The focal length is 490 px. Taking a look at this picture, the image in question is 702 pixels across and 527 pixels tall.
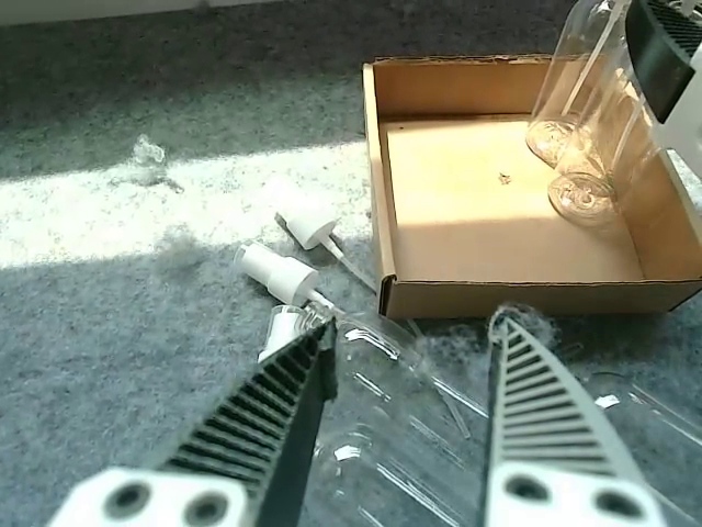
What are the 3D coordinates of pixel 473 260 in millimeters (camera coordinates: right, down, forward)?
(67, -1, 270)

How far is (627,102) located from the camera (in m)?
0.28

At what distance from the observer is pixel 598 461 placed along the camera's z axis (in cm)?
7.9

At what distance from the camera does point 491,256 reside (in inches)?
10.70

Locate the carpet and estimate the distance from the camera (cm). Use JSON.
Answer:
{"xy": [111, 384], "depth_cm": 23.8}

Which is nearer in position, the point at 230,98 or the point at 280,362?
the point at 280,362

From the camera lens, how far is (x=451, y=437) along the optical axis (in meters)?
0.22

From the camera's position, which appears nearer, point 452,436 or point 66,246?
point 452,436

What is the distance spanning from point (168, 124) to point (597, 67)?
26.0 cm

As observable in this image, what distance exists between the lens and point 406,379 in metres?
0.24

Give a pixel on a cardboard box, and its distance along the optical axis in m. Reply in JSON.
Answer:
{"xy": [494, 298], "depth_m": 0.232}

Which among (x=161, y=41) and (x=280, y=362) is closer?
(x=280, y=362)

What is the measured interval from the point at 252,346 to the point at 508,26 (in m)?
0.31

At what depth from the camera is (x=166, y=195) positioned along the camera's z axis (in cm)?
29.7

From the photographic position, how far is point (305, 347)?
120 millimetres

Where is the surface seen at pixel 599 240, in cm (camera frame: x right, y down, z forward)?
(13.9, -1.2, 27.6)

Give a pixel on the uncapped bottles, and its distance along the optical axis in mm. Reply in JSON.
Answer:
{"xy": [384, 440], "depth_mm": 224}

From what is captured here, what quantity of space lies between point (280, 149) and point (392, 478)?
0.20 metres

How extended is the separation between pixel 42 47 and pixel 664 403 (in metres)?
0.46

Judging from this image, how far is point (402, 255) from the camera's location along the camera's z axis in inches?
10.68
